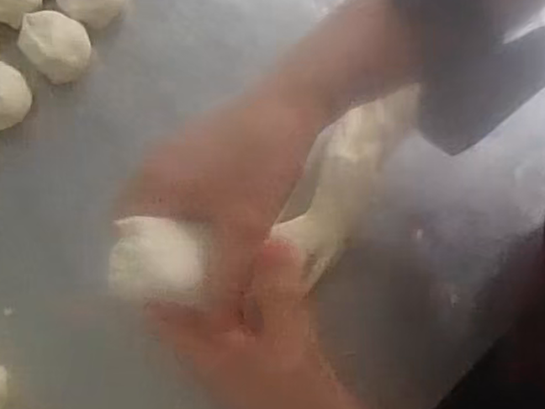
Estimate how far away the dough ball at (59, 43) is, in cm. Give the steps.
Opposite edges: (17, 46), (92, 46)
Real size ≈ 5.7 cm
Size in the image = 92 - 17 = 75 px
Focal length ≈ 660 px
Depth = focal length × real size / size in the image = 660 × 5.7 / 75 = 50.2 cm
